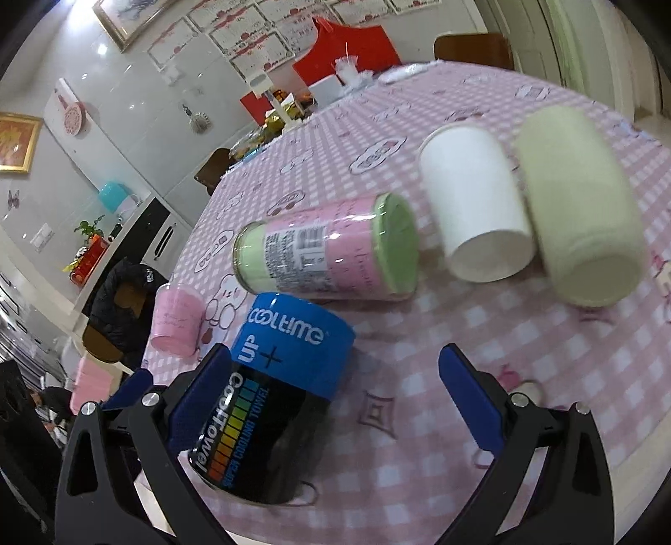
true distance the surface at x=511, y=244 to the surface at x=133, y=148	1688 millimeters
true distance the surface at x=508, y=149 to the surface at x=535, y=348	205 millimeters
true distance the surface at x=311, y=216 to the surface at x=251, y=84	727 millimeters
